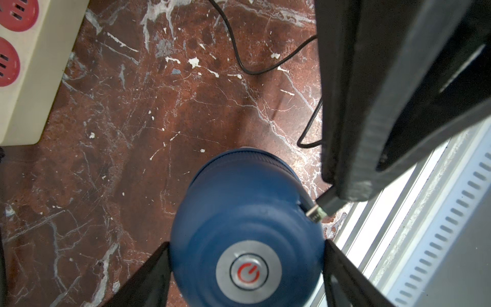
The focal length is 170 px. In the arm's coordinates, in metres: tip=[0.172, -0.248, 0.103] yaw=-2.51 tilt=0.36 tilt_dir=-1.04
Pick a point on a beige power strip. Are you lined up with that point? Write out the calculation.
Beige power strip: at (43, 45)
Spot straight below the gripper: (244, 250)
Offset right in the image ~ -0.166 m
Offset up in the image ~ 0.130 m
Image right, in the arm's axes = (cos(yaw), sin(yaw)) = (cos(-2.51), sin(-2.51)) = (-0.807, -0.590)
Image up, in the arm's axes = (-sin(yaw), cos(yaw)) = (0.590, -0.807)
Move = offset right * image right + offset up * image up = -0.166 * (-0.807, -0.590) + 0.130 * (0.590, -0.807) = (0.211, -0.007) m
Goal = tip + move = (0.172, -0.248) + (0.211, -0.007) = (0.383, -0.255) m
Length of the move = sqrt(0.211**2 + (-0.007)**2) = 0.211 m
Lined up (within 0.02 m)? 0.211 >= 0.02, so no
